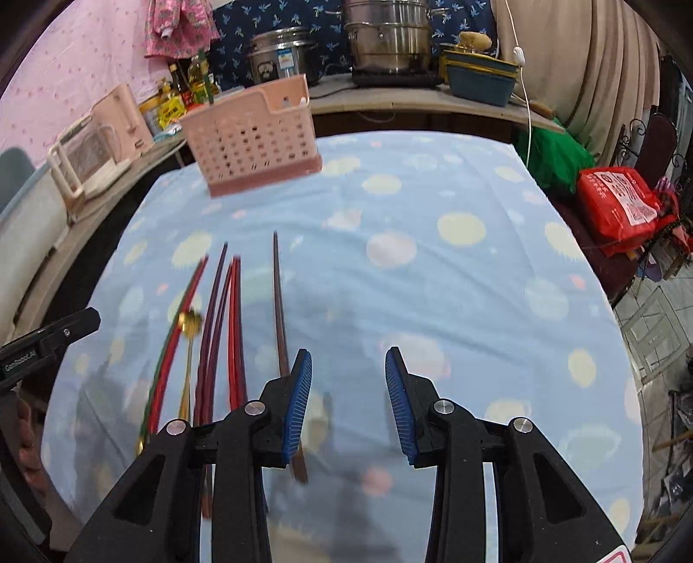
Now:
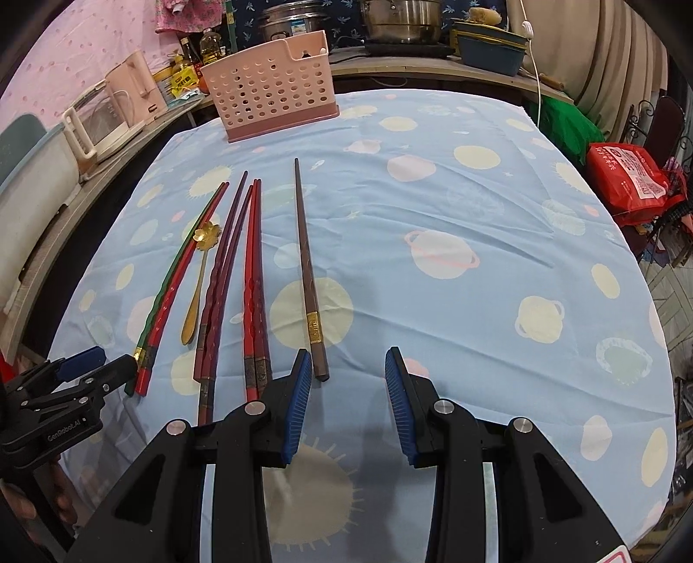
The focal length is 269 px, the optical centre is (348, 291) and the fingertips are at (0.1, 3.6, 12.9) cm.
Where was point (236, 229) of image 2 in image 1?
[217, 320]
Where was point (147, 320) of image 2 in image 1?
[145, 408]
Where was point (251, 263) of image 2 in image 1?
[234, 364]
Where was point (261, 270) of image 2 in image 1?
[243, 372]
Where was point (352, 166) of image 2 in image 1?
[331, 247]
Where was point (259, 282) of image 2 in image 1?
[243, 387]
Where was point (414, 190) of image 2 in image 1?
[393, 281]
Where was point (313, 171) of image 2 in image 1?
[292, 251]
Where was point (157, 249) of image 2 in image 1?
[145, 326]
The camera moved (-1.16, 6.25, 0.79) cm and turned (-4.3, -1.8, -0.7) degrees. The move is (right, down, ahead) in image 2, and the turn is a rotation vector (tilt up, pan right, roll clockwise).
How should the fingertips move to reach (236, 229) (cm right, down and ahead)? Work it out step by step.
Match in image 1: (217, 320)
Lens distortion: too large to triangulate
Depth ≈ 21.6 cm
Right of the camera ≈ -9.8 cm
Down from the camera ≈ -5.3 cm
Offset = (right, down, depth) − fingertips = (-9.8, -5.3, 21.6) − (0.1, 3.6, 12.9) = (-9.9, -8.9, 8.7) cm
Would the fingertips close on that exact spot? no
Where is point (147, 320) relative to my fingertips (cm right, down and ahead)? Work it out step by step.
Match in image 1: (145, 408)
Lens distortion: too large to triangulate
Depth ≈ 17.7 cm
Right of the camera ≈ -16.8 cm
Down from the camera ≈ 2.4 cm
Offset = (right, down, depth) − fingertips = (-16.8, 2.4, 17.7) − (0.1, 3.6, 12.9) = (-16.9, -1.2, 4.8) cm
Would the fingertips close on that exact spot? no
